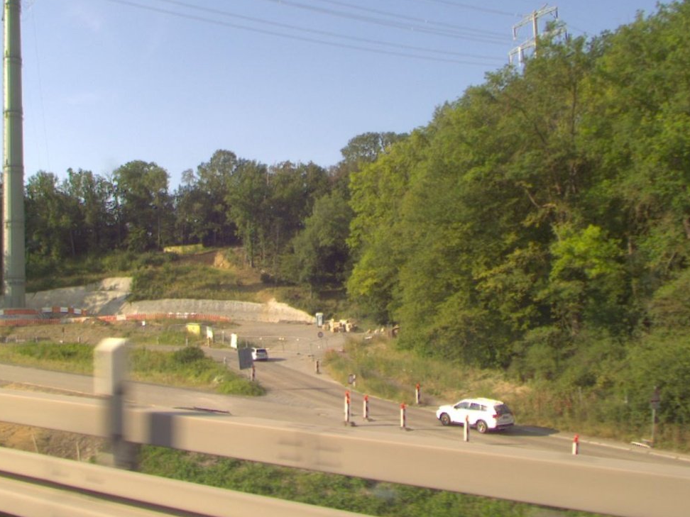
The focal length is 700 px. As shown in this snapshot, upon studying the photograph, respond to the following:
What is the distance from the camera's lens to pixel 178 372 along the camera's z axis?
7346cm

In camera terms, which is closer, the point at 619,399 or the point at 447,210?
the point at 619,399

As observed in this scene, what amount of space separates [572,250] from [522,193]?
406 inches

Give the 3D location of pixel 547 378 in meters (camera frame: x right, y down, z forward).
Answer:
(13.03, 7.55, 47.03)

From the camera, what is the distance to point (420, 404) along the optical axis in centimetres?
4886

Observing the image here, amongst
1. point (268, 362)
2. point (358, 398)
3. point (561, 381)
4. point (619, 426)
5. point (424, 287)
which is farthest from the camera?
point (268, 362)

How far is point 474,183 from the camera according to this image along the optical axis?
52612 millimetres

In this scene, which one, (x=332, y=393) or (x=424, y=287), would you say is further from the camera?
(x=424, y=287)

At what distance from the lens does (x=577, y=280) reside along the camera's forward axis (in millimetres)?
50549

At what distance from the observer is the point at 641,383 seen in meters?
39.4

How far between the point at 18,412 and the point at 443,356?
3382 cm

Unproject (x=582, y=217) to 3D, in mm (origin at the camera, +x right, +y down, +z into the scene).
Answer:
(14856, -2493, 46253)

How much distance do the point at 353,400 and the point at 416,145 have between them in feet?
111

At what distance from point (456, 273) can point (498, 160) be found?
334 inches

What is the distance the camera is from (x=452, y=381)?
54.5 m

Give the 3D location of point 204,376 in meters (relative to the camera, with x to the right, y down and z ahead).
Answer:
(-13.31, 10.69, 64.44)

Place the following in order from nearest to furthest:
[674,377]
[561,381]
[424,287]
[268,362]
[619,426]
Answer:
[674,377], [619,426], [561,381], [424,287], [268,362]

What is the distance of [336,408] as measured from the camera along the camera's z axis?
4680cm

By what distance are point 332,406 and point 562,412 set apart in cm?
1453

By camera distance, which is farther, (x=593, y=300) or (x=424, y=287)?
(x=424, y=287)

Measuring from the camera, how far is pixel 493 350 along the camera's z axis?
55313 millimetres

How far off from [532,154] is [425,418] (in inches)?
680

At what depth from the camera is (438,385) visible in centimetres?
5433
